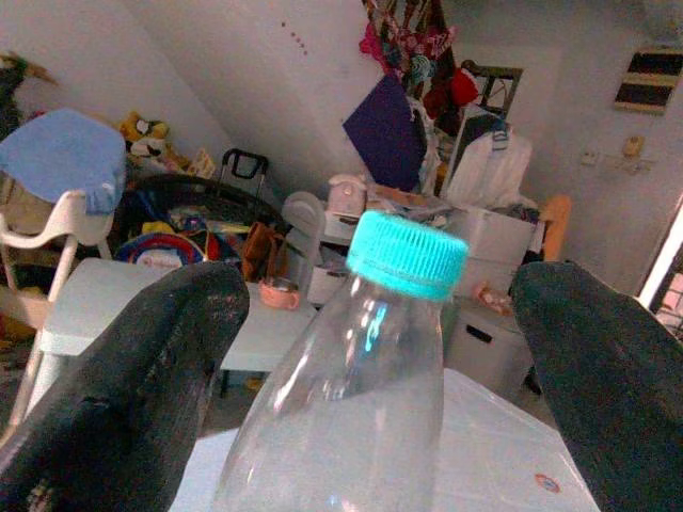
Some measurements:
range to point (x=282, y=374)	12.2 cm.
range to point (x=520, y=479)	41.6 cm.
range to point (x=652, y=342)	6.4 cm.
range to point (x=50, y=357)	88.2 cm.
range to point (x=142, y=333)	6.4 cm.
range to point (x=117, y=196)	125.2 cm.
